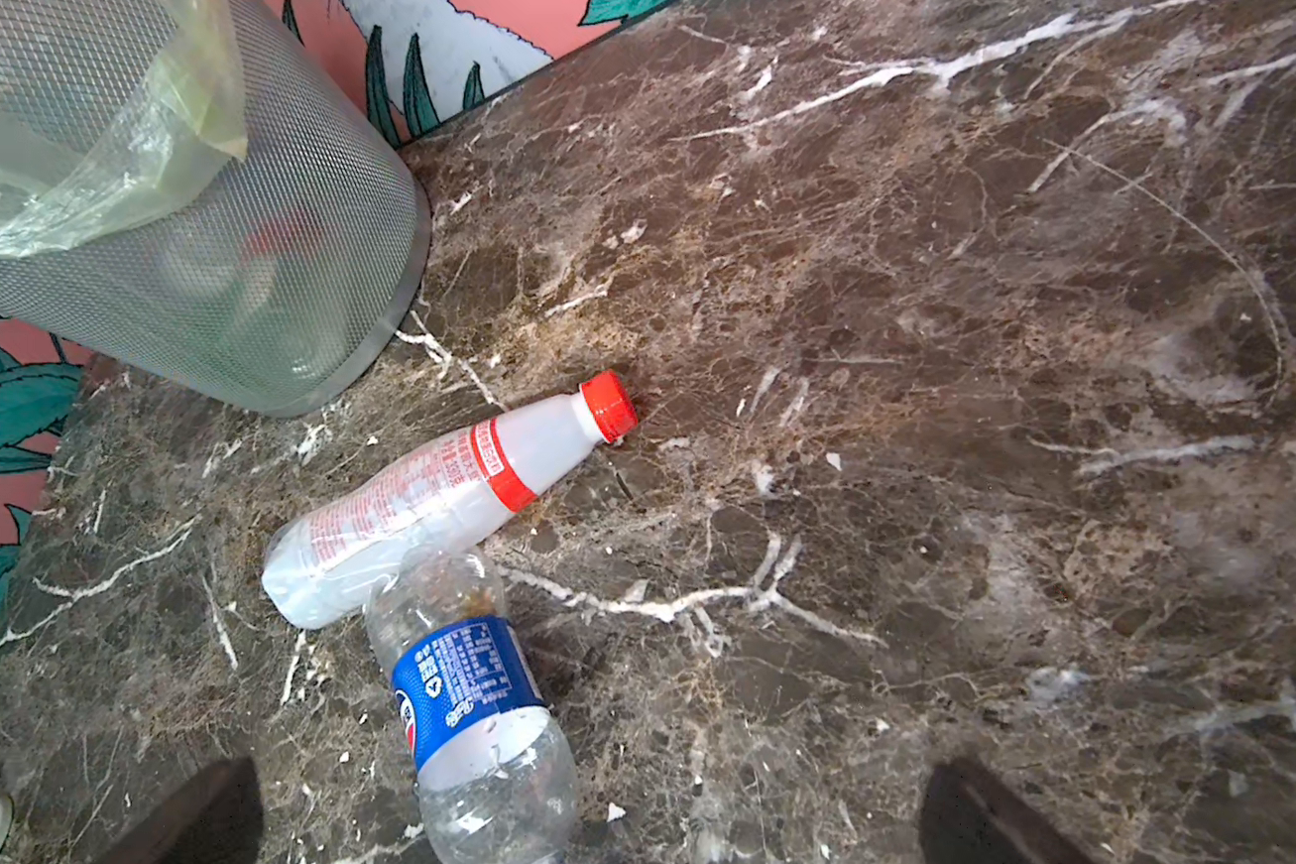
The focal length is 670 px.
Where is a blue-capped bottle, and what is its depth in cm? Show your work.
Position in the image: (491, 752)
Edge pixels: (417, 780), (564, 738)
Apparent size = sqrt((564 - 417)^2 + (780 - 738)^2) = 153 px
Actual size: about 5.8 cm
Distance = focal length * actual size / apparent size = 670 * 5.8 / 153 = 25.4 cm
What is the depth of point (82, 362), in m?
0.77
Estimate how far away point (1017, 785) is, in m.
0.21
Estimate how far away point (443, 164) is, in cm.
51.8
